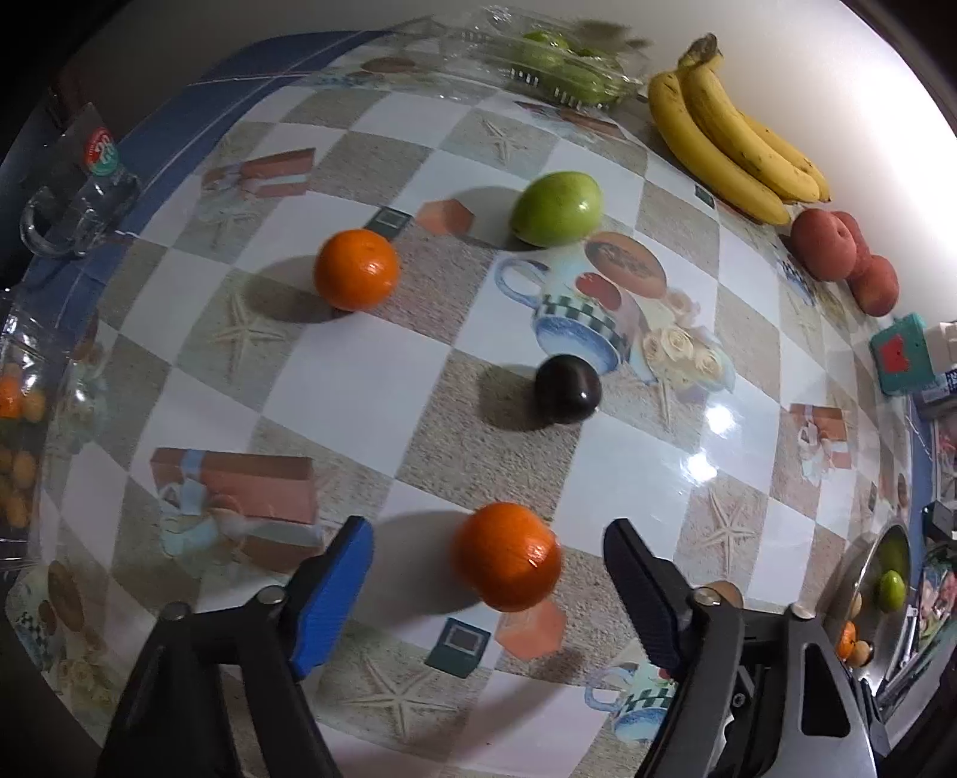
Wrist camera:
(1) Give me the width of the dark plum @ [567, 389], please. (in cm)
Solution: 2.9cm
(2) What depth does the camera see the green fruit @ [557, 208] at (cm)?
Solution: 14.9cm
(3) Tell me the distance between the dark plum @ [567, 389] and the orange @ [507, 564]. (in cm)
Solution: 7.0cm
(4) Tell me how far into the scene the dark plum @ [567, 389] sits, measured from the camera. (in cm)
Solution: 14.1cm
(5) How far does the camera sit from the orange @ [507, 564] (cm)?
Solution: 10.8cm
